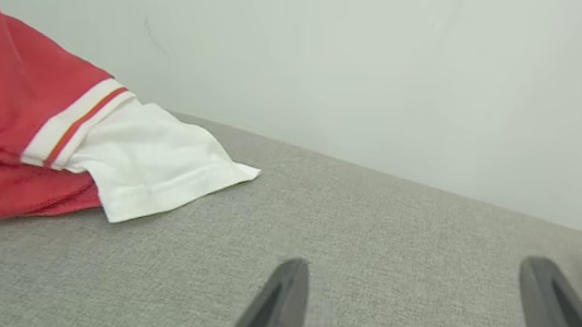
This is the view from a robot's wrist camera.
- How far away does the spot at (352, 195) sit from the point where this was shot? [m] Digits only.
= 0.404
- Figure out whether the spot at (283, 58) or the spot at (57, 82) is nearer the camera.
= spot at (57, 82)
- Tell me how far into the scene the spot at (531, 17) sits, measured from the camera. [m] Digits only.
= 0.541
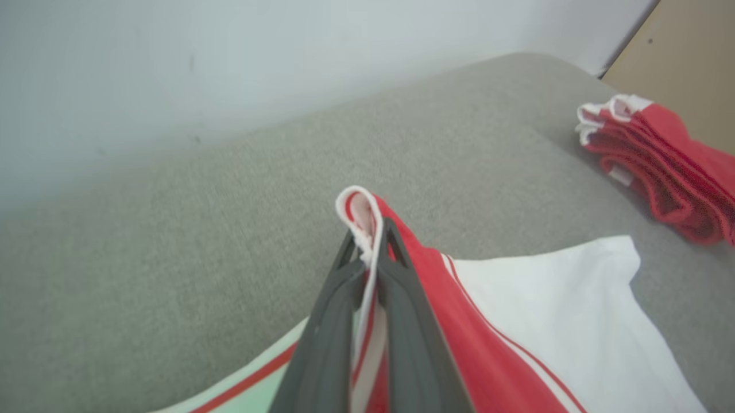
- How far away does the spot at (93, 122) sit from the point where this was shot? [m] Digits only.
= 0.256
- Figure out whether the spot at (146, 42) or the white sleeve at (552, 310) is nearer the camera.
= white sleeve at (552, 310)
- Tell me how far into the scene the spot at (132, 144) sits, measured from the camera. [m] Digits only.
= 0.292
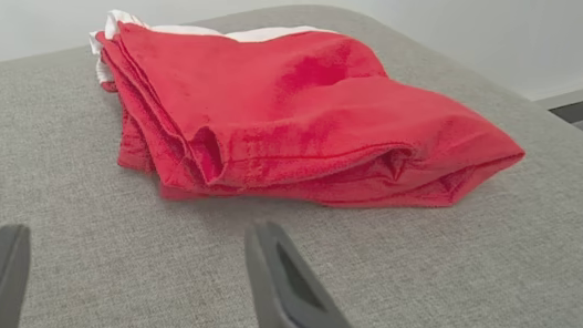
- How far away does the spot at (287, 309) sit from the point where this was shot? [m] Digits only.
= 0.088
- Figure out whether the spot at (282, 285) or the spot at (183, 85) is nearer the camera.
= spot at (282, 285)
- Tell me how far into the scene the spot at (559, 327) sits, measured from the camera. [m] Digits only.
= 0.209
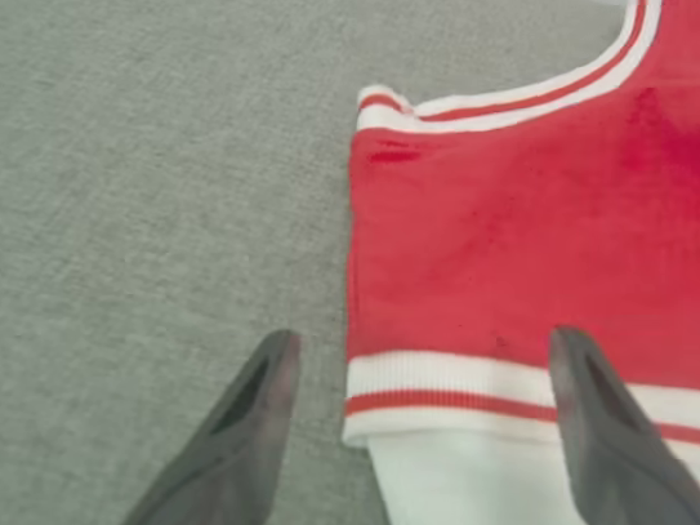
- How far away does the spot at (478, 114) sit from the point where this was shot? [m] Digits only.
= 0.180
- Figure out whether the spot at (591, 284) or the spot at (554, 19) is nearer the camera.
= spot at (591, 284)
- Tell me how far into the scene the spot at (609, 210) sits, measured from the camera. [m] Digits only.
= 0.152
